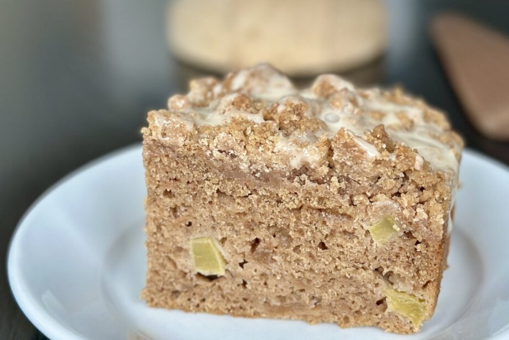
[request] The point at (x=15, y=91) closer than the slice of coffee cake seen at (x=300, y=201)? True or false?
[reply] False.
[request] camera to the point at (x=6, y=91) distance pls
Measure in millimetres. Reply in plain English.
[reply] Along the camera's viewing axis, the point at (x=6, y=91) is 640 mm out.
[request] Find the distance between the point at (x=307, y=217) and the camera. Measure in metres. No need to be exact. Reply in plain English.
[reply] Looking through the camera, the point at (x=307, y=217) is about 0.44 m away.
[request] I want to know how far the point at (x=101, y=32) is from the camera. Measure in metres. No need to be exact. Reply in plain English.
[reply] The point at (x=101, y=32) has a depth from the camera of 0.72 m.
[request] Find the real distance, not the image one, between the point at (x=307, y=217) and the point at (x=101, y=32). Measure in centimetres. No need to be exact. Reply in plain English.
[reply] Going straight from the point at (x=307, y=217) to the point at (x=101, y=32) covers 29 cm.
